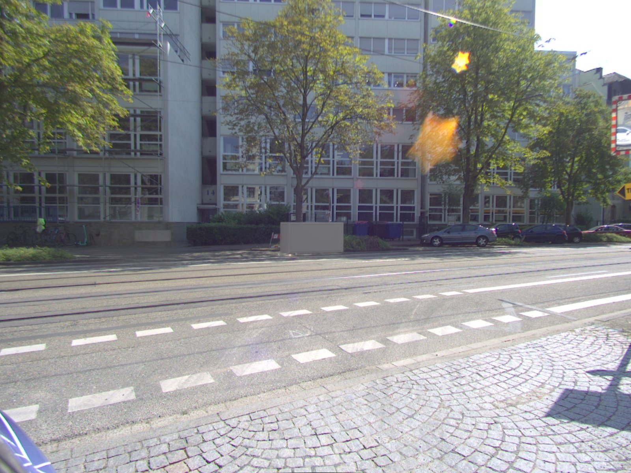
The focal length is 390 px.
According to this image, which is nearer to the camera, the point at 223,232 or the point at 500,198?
the point at 223,232

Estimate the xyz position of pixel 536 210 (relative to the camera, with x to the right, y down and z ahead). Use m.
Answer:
(23.32, -2.65, 41.03)

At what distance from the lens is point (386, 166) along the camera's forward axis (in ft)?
123

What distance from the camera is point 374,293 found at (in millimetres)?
7755

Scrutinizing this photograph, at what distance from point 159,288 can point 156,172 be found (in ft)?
58.1

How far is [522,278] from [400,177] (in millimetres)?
23946

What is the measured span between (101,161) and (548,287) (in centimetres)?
2394

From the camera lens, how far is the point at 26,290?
25.1 feet

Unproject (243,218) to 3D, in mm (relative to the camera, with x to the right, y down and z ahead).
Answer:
(-5223, -1257, 28616)

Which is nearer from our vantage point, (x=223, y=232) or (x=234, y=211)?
(x=223, y=232)

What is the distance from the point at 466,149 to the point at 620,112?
25.0m

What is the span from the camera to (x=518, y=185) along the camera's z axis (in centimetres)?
3321

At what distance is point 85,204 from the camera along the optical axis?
23.7m

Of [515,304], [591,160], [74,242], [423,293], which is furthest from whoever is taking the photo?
[591,160]

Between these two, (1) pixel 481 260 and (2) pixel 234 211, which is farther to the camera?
(2) pixel 234 211

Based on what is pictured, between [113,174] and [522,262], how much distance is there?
24.1m

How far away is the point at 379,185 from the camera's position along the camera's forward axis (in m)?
33.1

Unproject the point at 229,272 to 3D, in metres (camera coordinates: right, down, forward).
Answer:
(-2.29, 0.93, 10.53)

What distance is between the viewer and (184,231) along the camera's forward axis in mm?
27305

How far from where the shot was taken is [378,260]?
14483mm

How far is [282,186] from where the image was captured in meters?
31.1

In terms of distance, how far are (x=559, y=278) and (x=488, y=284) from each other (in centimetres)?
272

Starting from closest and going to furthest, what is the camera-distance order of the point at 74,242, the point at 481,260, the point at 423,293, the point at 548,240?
the point at 423,293 → the point at 481,260 → the point at 74,242 → the point at 548,240
